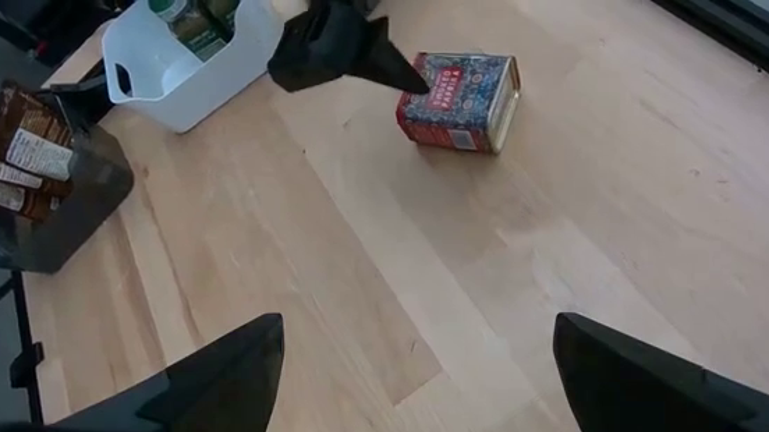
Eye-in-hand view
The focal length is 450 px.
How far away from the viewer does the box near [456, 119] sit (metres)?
0.338
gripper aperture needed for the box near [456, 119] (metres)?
0.089
